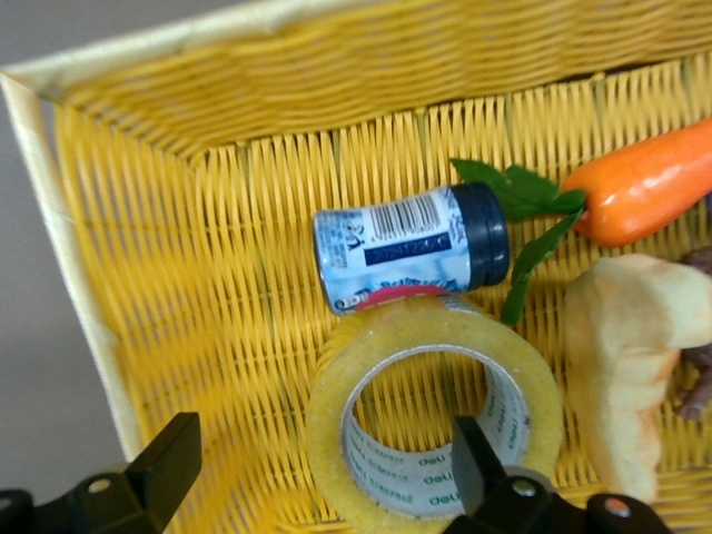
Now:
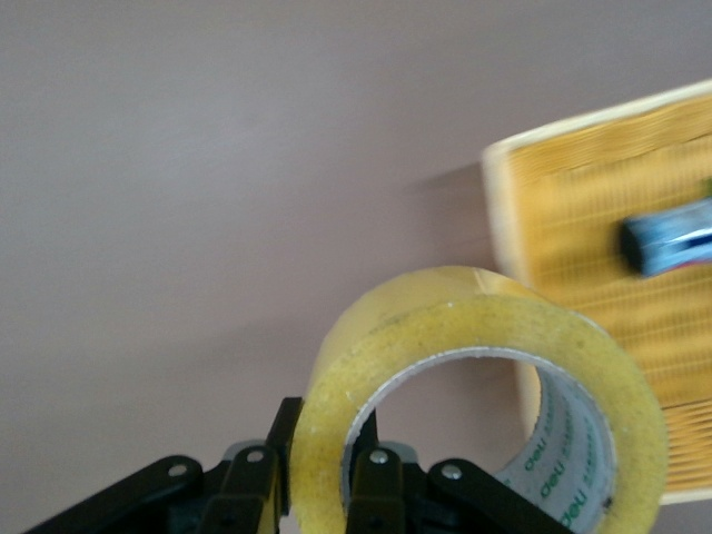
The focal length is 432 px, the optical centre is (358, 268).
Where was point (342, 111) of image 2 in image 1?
out of view
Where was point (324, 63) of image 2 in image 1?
out of view
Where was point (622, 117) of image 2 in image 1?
[233, 33]
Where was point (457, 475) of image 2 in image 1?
on the gripper
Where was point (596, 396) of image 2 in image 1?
moved
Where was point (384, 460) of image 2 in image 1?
on the gripper
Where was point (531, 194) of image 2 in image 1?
[195, 176]
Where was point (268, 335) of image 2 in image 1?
out of view
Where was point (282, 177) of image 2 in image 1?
out of view
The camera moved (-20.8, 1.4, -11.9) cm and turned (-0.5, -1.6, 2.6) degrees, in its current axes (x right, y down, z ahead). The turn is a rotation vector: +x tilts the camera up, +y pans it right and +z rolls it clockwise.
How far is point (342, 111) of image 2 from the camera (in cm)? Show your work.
Same point in image 1: out of view, so can't triangulate
Estimated depth: about 32.7 cm
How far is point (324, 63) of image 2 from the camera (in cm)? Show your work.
Same point in image 1: out of view, so can't triangulate
Estimated depth: about 32.2 cm
